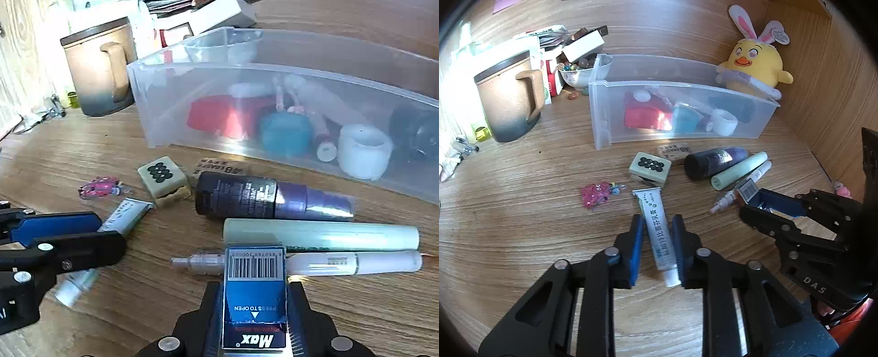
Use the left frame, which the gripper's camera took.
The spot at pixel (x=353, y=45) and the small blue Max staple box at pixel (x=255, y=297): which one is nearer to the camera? small blue Max staple box at pixel (x=255, y=297)
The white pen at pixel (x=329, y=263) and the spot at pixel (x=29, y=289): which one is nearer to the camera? spot at pixel (x=29, y=289)
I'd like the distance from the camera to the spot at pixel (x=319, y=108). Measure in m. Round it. 0.16
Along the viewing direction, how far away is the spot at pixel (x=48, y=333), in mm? 114
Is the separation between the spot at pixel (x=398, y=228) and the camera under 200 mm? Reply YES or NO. YES
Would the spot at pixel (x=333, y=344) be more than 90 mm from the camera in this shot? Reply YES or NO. NO
